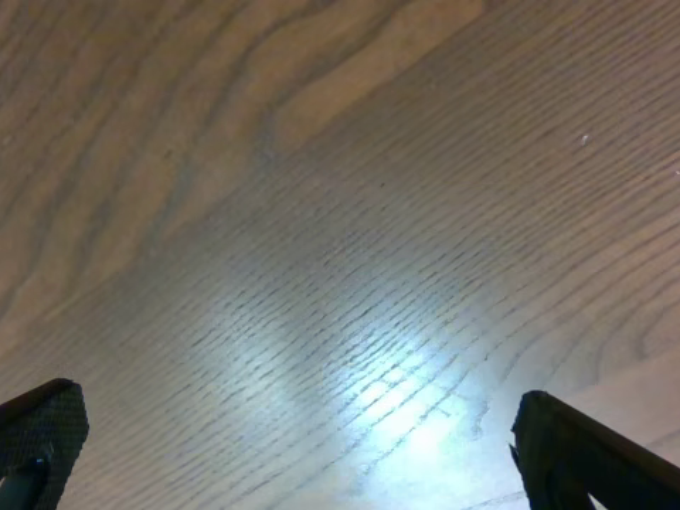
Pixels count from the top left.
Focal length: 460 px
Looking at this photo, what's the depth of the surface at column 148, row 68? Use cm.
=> 18.3
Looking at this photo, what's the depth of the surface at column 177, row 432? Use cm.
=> 24.1
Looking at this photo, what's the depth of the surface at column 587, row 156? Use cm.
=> 19.9
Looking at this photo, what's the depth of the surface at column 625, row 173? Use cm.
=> 20.1
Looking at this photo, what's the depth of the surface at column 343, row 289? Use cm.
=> 21.6
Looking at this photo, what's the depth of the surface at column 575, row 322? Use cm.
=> 22.3
